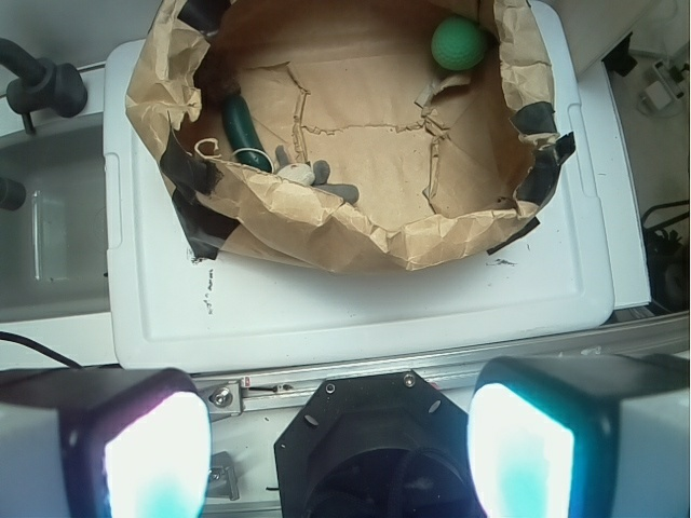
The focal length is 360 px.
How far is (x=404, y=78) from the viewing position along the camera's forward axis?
0.300 metres

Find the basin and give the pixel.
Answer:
(76, 200)

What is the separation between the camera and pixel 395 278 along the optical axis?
0.293 m
